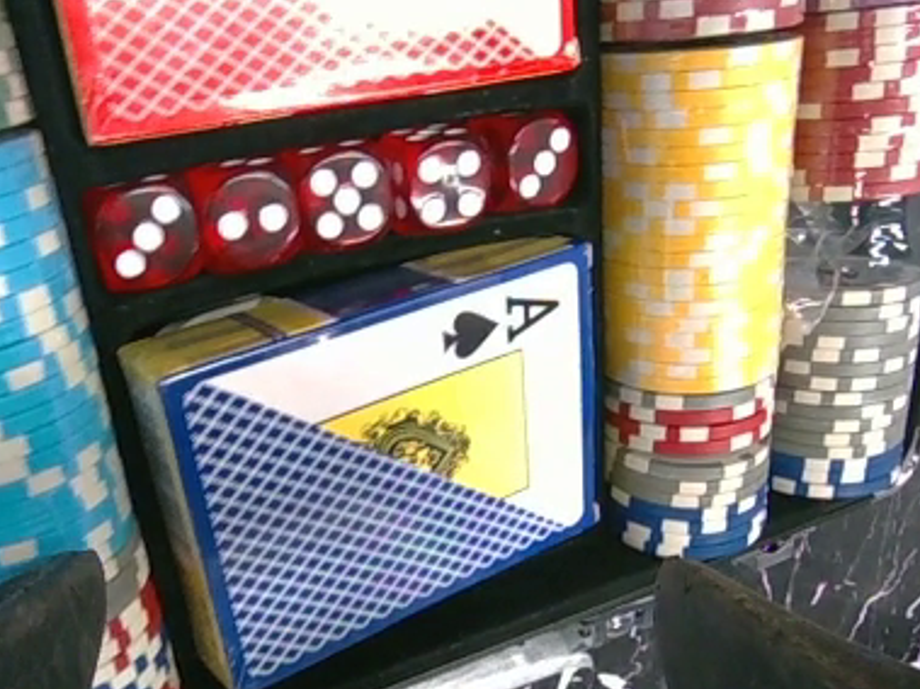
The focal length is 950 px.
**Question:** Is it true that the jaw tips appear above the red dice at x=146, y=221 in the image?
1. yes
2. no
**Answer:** 2

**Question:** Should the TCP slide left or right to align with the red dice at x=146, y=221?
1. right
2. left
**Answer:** 2

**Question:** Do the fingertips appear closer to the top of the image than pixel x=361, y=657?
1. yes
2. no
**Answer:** 1

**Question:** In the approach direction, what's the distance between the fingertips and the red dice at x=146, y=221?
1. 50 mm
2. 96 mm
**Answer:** 1

